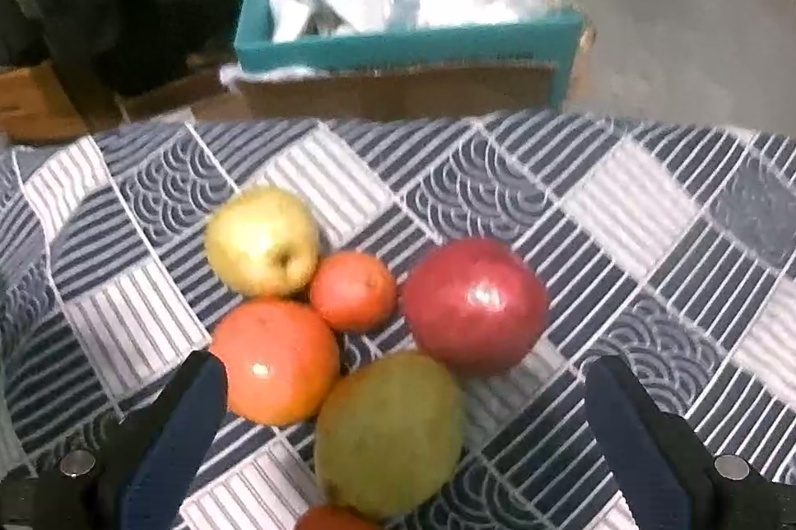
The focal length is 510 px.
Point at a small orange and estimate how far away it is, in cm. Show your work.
Location: (351, 290)
Endpoints: (352, 251), (352, 332)
Span in pixels = 332 - 251 = 81 px
Physical span ≈ 4.2 cm
Distance from the camera = focal length · physical span / span in pixels = 510 · 4.2 / 81 = 26.4 cm
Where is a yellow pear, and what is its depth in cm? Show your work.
Location: (260, 241)
Endpoints: (262, 185), (262, 295)
Span in pixels = 295 - 185 = 110 px
Physical span ≈ 5.8 cm
Distance from the camera = focal length · physical span / span in pixels = 510 · 5.8 / 110 = 26.9 cm
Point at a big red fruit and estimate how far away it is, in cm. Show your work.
Location: (475, 309)
Endpoints: (424, 258), (523, 357)
Span in pixels = √((523 - 424)² + (357 - 258)²) = 140 px
Physical span ≈ 6.7 cm
Distance from the camera = focal length · physical span / span in pixels = 510 · 6.7 / 140 = 24.4 cm
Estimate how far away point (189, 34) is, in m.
0.671
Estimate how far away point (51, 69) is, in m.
0.704
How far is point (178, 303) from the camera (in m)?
0.292
